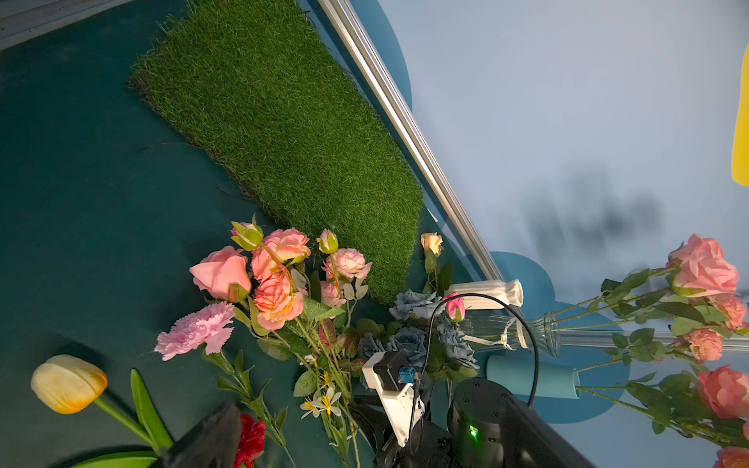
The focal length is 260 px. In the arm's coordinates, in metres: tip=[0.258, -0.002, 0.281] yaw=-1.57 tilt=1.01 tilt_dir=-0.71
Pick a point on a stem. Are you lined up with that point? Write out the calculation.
Stem: at (123, 420)
Where the gripper would land if lowered vertically: (189, 347)
Offset right in the picture ≈ -0.044 m
Offset up in the picture ≈ -0.054 m
Picture right, in the arm's axes = (cos(yaw), sin(yaw)) = (cos(-1.57), sin(-1.57)) = (0.001, -1.000)
Picture up, in the arm's axes = (-sin(yaw), cos(yaw)) = (1.000, 0.001)
Move = offset right × picture right + offset up × picture up = -0.044 × (0.001, -1.000) + (-0.054) × (1.000, 0.001) = (-0.054, 0.044) m
New position = tip + move = (0.258, -0.002) + (-0.054, 0.044) = (0.204, 0.042) m
Length of the move = √((-0.054)² + 0.044²) = 0.070 m
Lined up (within 0.02 m)? 0.070 ≥ 0.02, so no
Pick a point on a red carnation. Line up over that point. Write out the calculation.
Red carnation: at (251, 447)
Where the gripper would land if lowered vertically: (189, 347)
Offset right in the picture ≈ 0.060 m
Offset up in the picture ≈ -0.096 m
Picture right, in the arm's axes = (cos(yaw), sin(yaw)) = (cos(-1.57), sin(-1.57)) = (0.001, -1.000)
Picture up, in the arm's axes = (-sin(yaw), cos(yaw)) = (1.000, 0.001)
Move = offset right × picture right + offset up × picture up = 0.060 × (0.001, -1.000) + (-0.096) × (1.000, 0.001) = (-0.096, -0.060) m
New position = tip + move = (0.258, -0.002) + (-0.096, -0.060) = (0.162, -0.062) m
Length of the move = √((-0.096)² + (-0.060)²) = 0.113 m
Lined up before moving (within 0.02 m)? 0.113 ≥ 0.02, so no
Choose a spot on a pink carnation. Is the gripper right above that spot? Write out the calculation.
Pink carnation: at (199, 328)
Where the gripper would land if lowered vertically: (189, 347)
Offset right in the picture ≈ -0.006 m (as if seen from straight overhead; perspective puts the point's pixel right of the landing spot)
Offset up in the picture ≈ 0.019 m
Picture right, in the arm's axes = (cos(yaw), sin(yaw)) = (cos(-1.57), sin(-1.57)) = (0.001, -1.000)
Picture up, in the arm's axes = (-sin(yaw), cos(yaw)) = (1.000, 0.001)
Move = offset right × picture right + offset up × picture up = -0.006 × (0.001, -1.000) + 0.019 × (1.000, 0.001) = (0.019, 0.006) m
New position = tip + move = (0.258, -0.002) + (0.019, 0.006) = (0.277, 0.004) m
Length of the move = √(0.019² + 0.006²) = 0.01992 m
Lined up (within 0.02 m)? 0.01992 < 0.02, so yes
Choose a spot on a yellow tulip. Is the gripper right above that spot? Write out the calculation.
Yellow tulip: at (68, 382)
Where the gripper would land if lowered vertically: (189, 347)
Offset right in the picture ≈ -0.082 m
Offset up in the picture ≈ -0.017 m
Picture right, in the arm's axes = (cos(yaw), sin(yaw)) = (cos(-1.57), sin(-1.57)) = (0.001, -1.000)
Picture up, in the arm's axes = (-sin(yaw), cos(yaw)) = (1.000, 0.001)
Move = offset right × picture right + offset up × picture up = -0.082 × (0.001, -1.000) + (-0.017) × (1.000, 0.001) = (-0.017, 0.082) m
New position = tip + move = (0.258, -0.002) + (-0.017, 0.082) = (0.241, 0.080) m
Length of the move = √((-0.017)² + 0.082²) = 0.084 m
Lined up (within 0.02 m)? 0.084 ≥ 0.02, so no
